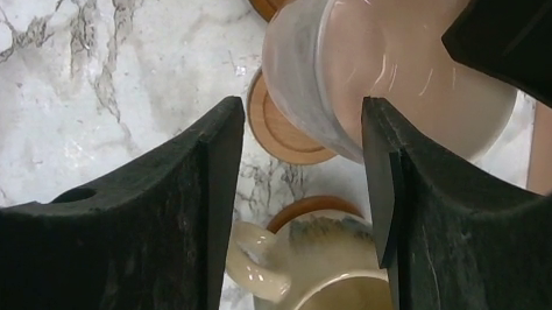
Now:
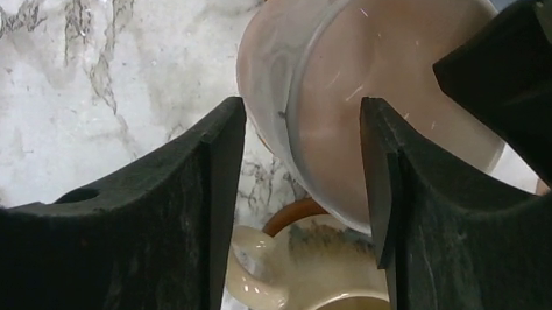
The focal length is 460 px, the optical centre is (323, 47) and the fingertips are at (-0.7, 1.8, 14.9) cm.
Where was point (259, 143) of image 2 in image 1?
[256, 145]
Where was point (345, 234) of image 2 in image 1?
[343, 223]
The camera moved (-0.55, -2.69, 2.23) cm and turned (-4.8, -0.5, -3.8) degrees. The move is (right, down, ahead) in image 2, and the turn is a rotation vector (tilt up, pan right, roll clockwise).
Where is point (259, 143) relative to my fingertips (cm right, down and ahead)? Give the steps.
Match in image 1: (256, 145)
Lens distortion: small
Without the rotation = (256, 145) rotated by (4.8, 0.5, 3.8) degrees = (256, 101)
Disparity in y = 101 − 143 = -42 px
Pixels from centre = 101 − 47 = 54 px
Depth = (focal length × move down − pixels from centre × move ahead) / disparity = (460 × (-2.69) − 54 × 2.23) / (-42) = (-1237.4 − 120.42) / (-42) = -1357.82 / (-42) = 32.3 cm
Right of the camera = (x − centre x) × depth / focal length = (259 − 323) × 32.3 / 460 = -4.5 cm
Down from the camera = (y − centre y) × depth / focal length = (143 − 47) × 32.3 / 460 = 6.7 cm
Offset = (right, down, depth) − fingertips = (-4.5, 6.7, 32.3) − (-0.7, 1.8, 14.9) = (-3.8, 4.9, 17.4) cm
Between the fingers? no
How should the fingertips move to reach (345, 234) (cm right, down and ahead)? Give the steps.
Match in image 1: (343, 223)
Lens distortion: small
Without the rotation = (343, 223) rotated by (4.8, 0.5, 3.8) degrees = (336, 181)
Disparity in y = 181 − 234 = -53 px
Pixels from centre = 181 − 47 = 134 px
Depth = (focal length × move down − pixels from centre × move ahead) / disparity = (460 × (-2.69) − 134 × 2.23) / (-53) = (-1237.4 − 298.82) / (-53) = -1536.22 / (-53) = 29.0 cm
Right of the camera = (x − centre x) × depth / focal length = (345 − 323) × 29.0 / 460 = 1.4 cm
Down from the camera = (y − centre y) × depth / focal length = (234 − 47) × 29.0 / 460 = 11.8 cm
Offset = (right, down, depth) − fingertips = (1.4, 11.8, 29.0) − (-0.7, 1.8, 14.9) = (2.1, 10.0, 14.1) cm
Between the fingers? no
